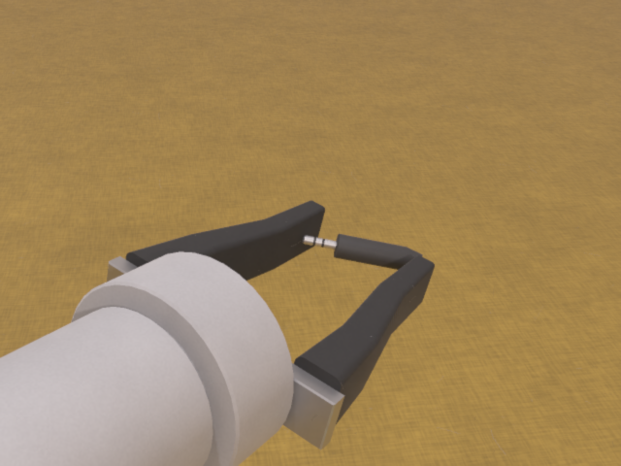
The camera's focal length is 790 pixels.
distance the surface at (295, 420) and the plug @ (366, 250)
Close to 100 mm.

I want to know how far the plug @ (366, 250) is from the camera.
It's about 314 mm away.

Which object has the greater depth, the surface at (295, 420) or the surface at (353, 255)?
The surface at (353, 255) is deeper.

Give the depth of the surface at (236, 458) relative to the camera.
Estimated at 212 mm.

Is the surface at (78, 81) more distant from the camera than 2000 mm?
Nope.

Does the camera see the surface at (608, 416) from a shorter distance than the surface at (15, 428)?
Nope.

